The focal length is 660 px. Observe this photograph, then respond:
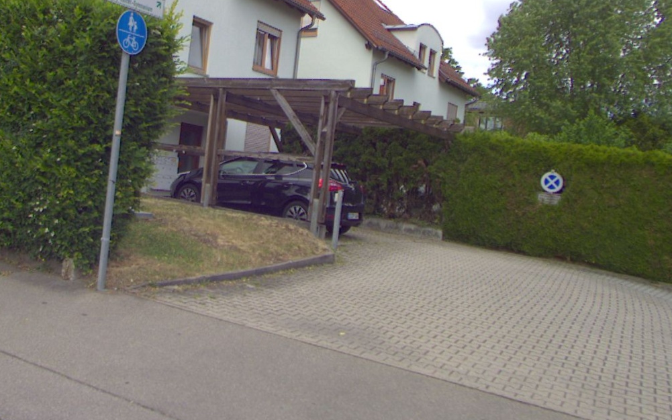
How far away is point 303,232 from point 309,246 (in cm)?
82

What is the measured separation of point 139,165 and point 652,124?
135 ft

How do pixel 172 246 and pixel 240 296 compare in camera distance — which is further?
pixel 172 246

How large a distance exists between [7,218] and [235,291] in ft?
8.69

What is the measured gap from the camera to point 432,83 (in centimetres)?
3032

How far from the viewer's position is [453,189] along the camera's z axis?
15736 millimetres

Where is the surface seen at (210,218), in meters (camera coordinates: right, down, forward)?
(-2.03, 0.14, 10.53)

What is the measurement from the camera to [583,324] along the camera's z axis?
335 inches

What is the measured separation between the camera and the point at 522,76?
44.2 m

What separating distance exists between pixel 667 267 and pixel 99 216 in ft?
37.5

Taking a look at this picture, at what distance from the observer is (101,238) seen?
6.88 meters

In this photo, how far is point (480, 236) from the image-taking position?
15.6 meters

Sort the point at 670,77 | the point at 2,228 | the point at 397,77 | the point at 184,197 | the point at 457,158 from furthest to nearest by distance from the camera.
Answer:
the point at 670,77
the point at 397,77
the point at 457,158
the point at 184,197
the point at 2,228

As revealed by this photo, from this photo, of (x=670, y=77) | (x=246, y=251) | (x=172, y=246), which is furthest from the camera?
(x=670, y=77)

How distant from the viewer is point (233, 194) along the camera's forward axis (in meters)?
13.0

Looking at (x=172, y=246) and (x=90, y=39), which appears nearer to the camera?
(x=90, y=39)

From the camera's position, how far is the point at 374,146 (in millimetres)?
16990

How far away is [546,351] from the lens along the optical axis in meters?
6.89

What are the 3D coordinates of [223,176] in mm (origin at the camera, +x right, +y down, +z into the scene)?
(-2264, -646, 13171)

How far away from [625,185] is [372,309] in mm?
8595

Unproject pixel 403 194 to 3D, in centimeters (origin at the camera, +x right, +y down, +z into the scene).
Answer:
(155, -37, 1646)

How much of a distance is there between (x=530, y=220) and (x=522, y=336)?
317 inches

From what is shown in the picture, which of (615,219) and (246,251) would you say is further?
(615,219)
